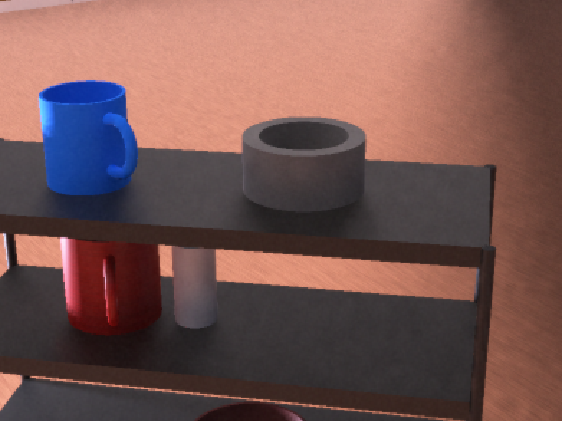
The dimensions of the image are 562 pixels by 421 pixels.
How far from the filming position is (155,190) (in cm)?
92.3

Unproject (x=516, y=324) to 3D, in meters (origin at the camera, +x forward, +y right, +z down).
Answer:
(1.869, 0.406, 0.196)

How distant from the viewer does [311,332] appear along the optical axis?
96.8cm

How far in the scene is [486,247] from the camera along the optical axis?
2.657 feet

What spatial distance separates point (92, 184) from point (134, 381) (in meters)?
0.172

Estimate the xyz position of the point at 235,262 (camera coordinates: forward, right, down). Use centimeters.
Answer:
(210.4, -9.0, 10.1)

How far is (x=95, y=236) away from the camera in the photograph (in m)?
0.867

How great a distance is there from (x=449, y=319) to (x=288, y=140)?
22.4 centimetres

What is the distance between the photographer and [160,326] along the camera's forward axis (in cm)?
97.9

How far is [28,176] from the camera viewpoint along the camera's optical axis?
958 millimetres

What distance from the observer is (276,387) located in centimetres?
89.0

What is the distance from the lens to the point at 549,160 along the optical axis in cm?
263.6

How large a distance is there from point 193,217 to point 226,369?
0.138 m
